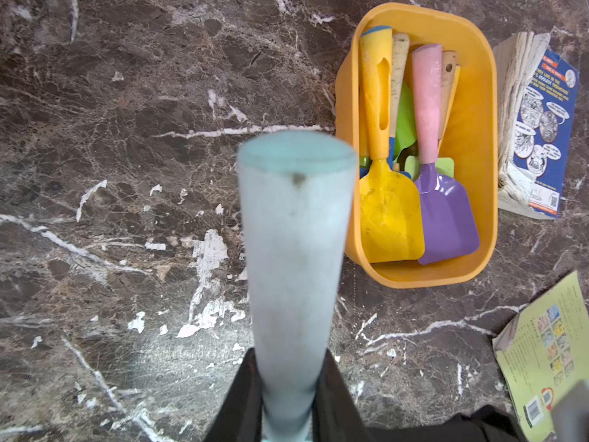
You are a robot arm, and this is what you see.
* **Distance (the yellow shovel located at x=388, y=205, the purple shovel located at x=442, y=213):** 7 cm
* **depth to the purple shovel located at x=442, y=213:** 28 cm
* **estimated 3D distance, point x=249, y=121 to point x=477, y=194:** 26 cm
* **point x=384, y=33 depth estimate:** 20 cm
